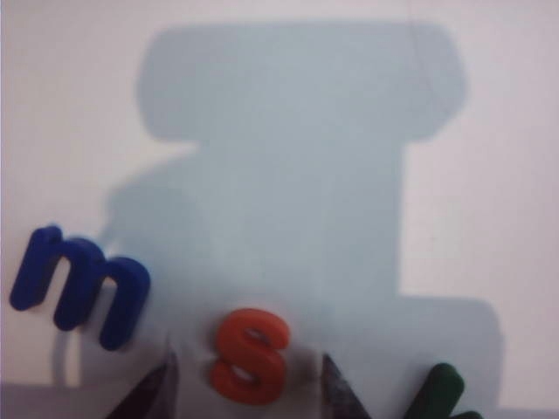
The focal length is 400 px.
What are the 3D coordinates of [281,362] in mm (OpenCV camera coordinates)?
(-1, 40, 103)

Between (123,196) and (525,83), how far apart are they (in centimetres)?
10.5

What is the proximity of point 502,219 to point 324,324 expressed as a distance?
0.171 ft

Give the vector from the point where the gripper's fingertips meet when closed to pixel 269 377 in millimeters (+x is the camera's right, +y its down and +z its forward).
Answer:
(5, 6, 6)

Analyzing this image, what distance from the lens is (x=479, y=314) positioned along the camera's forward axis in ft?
0.33

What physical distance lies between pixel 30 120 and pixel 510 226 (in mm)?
127

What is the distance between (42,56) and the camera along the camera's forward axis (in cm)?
10.4

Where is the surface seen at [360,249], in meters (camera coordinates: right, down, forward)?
(0.020, 0.011, 0.102)

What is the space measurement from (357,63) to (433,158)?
3.0cm

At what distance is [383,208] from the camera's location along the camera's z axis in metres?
0.10

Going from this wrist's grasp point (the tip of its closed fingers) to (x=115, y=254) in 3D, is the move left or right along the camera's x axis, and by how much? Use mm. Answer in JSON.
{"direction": "left", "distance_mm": 36}

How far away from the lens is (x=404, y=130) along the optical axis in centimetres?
9.9

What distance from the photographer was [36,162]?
107 mm

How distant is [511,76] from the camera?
97mm

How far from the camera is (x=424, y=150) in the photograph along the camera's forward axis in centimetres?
9.9

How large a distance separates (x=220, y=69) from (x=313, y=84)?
2.4 centimetres

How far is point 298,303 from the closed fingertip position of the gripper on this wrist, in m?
0.02

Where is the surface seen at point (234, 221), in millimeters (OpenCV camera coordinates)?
(-13, 3, 104)

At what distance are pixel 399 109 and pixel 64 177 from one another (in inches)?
3.51

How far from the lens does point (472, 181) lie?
0.10m

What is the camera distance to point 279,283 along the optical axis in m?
0.10
